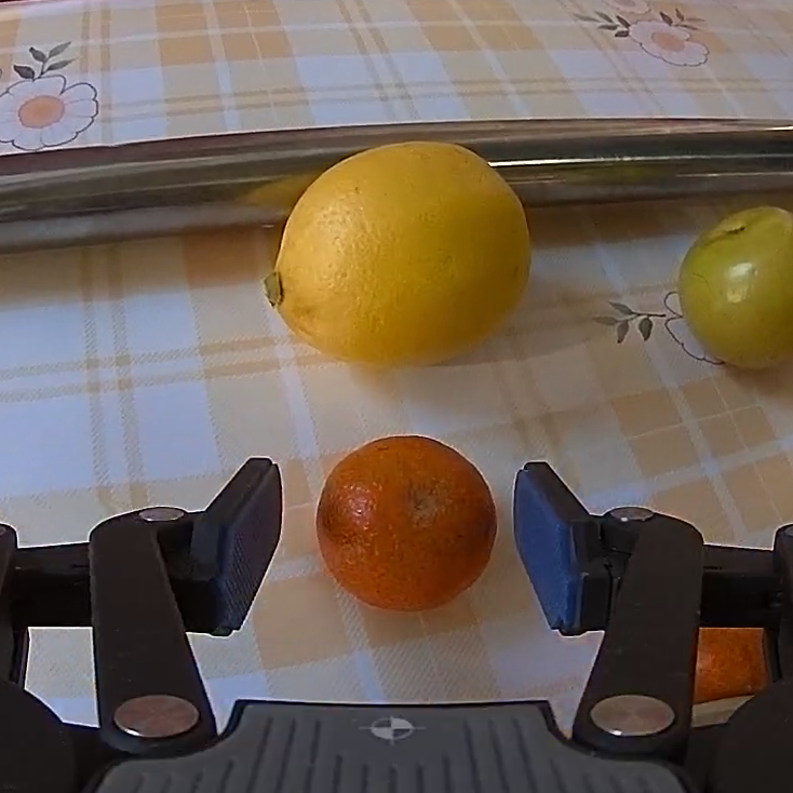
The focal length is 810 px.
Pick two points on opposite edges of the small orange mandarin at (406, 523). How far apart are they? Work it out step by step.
True span ≈ 3.7 cm
Edge pixels: (406, 435), (406, 612)
Span in the image = 612 - 435 = 177 px
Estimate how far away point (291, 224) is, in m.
0.19
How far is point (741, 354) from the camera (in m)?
0.21
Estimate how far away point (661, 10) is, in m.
0.37
